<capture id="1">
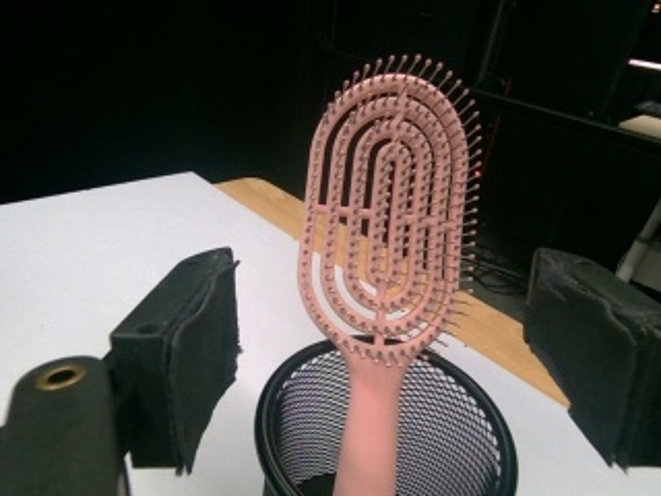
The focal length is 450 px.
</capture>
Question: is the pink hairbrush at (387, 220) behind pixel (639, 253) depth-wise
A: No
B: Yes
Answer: A: No

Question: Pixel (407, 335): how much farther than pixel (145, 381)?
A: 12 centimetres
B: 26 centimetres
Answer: A: 12 centimetres

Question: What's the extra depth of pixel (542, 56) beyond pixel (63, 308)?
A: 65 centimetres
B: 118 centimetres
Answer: B: 118 centimetres

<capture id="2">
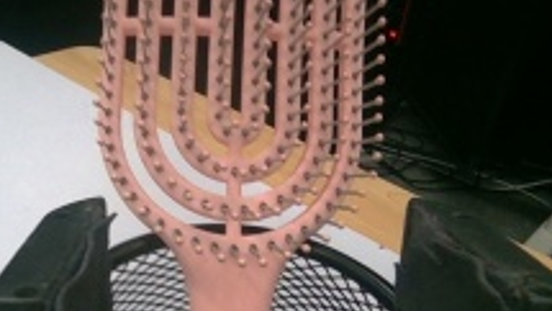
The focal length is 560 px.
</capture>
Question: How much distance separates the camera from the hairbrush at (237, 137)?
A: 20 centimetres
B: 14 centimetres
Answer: B: 14 centimetres

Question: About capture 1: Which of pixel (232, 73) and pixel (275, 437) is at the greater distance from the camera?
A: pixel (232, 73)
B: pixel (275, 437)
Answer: A: pixel (232, 73)

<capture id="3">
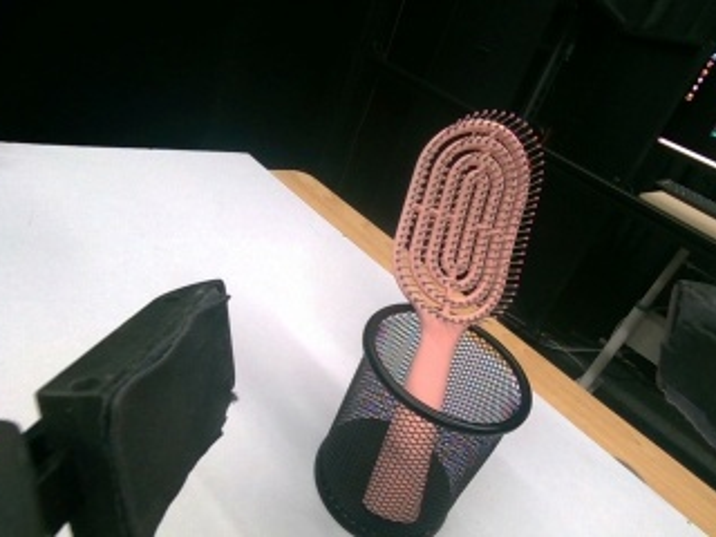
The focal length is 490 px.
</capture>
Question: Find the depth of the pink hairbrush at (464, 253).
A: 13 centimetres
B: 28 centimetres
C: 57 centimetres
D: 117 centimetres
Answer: B: 28 centimetres

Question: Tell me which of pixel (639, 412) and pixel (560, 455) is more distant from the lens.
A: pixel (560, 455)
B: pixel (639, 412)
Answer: B: pixel (639, 412)

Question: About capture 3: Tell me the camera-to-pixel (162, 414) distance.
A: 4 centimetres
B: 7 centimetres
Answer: B: 7 centimetres

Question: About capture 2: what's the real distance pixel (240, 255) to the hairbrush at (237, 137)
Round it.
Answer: 3 centimetres

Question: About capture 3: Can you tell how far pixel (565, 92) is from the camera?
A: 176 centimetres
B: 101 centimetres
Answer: A: 176 centimetres

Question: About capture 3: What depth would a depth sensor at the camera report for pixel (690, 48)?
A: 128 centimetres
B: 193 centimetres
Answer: A: 128 centimetres

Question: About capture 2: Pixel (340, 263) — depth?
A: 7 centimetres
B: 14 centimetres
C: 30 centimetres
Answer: B: 14 centimetres

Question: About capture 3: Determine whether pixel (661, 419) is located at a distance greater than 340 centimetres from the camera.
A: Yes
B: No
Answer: B: No

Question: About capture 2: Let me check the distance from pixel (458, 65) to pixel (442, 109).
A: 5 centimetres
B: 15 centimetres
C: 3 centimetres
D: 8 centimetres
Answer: B: 15 centimetres

